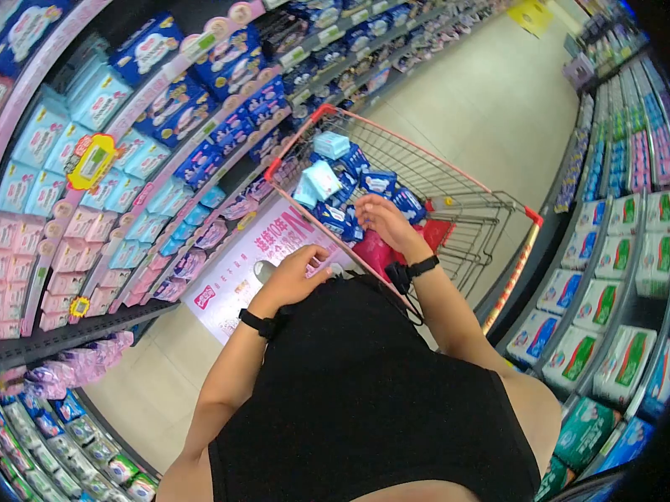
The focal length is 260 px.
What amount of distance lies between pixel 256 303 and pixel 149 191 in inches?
18.49

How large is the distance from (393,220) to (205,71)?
0.53 meters

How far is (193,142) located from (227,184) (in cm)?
40.4

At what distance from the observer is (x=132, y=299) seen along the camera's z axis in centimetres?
88.5

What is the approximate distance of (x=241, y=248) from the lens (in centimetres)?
139.3

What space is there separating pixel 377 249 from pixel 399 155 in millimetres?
350

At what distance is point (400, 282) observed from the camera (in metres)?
0.52

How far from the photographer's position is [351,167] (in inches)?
37.41

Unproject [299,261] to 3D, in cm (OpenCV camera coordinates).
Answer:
(-6.4, 1.9, 46.1)

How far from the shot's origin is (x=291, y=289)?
1.452 ft

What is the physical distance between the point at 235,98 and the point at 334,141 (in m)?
0.39

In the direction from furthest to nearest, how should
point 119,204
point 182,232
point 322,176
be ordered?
point 182,232
point 322,176
point 119,204

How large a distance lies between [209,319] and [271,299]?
124.3cm

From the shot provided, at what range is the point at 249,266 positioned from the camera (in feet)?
4.75

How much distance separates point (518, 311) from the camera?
3.836 ft

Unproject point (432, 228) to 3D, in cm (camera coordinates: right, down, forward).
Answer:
(36.6, -8.2, 90.8)

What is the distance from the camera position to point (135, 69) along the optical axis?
0.883 ft

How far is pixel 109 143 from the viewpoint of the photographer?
329mm

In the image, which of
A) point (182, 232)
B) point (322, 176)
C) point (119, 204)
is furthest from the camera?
point (182, 232)

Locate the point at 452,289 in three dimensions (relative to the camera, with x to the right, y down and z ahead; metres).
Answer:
(0.220, 0.073, 0.441)

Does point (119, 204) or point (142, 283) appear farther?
point (142, 283)

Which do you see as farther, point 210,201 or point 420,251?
point 210,201
